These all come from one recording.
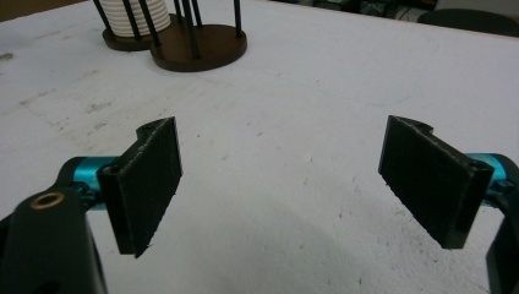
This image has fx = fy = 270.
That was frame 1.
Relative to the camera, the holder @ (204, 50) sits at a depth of 27.9 cm.
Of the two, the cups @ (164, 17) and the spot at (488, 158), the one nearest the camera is the spot at (488, 158).
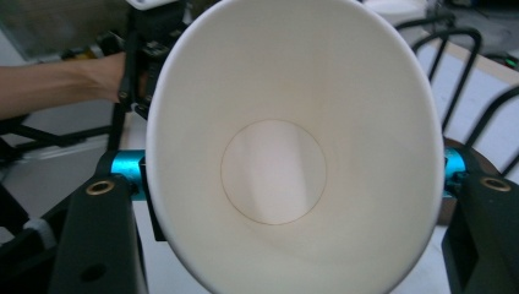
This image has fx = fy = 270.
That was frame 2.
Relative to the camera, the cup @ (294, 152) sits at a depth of 11.5 cm.
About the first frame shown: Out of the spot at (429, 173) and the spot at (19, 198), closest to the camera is the spot at (429, 173).
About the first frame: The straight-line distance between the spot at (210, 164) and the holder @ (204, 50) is 15.7 cm.
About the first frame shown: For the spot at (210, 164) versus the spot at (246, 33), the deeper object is the spot at (246, 33).
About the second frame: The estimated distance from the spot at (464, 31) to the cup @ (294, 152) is 18.6 cm.
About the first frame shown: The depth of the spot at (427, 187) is 8.2 cm.
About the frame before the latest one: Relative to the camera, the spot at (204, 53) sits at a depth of 27.4 cm.
